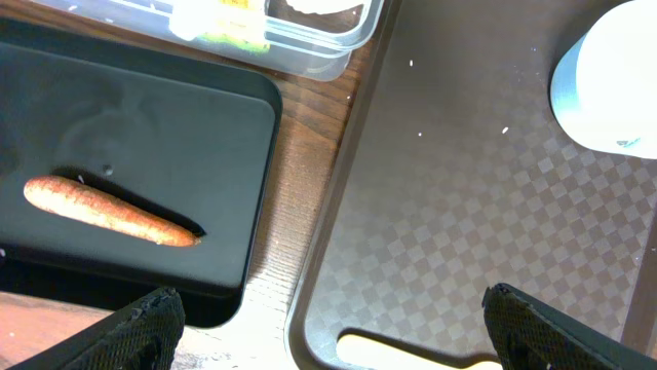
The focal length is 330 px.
**Would the spot at pixel <327, 222> be farther from the viewpoint than the spot at pixel <164, 331>? Write 1 for yes and 0 for no.**
1

**Quick one: depth of the spot at pixel <215, 179>? In inches, please.**
10.9 inches or so.

**what is distance between the spot at pixel <203, 27> and the spot at pixel <215, 179>
In inches, please.**
The distance is about 4.5 inches.

**Say the depth of the spot at pixel <203, 27>. In inches, please.**
Maybe 9.0 inches.

